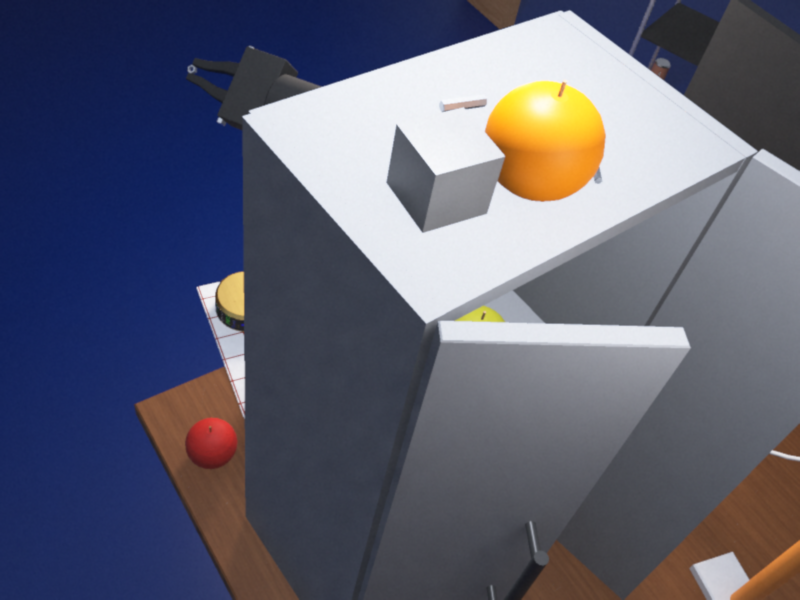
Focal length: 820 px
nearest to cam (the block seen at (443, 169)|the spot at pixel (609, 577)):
The block seen at (443, 169).
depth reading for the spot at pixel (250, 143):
51.5 cm.
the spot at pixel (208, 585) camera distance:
154.4 cm.
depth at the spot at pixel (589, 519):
91.2 cm.
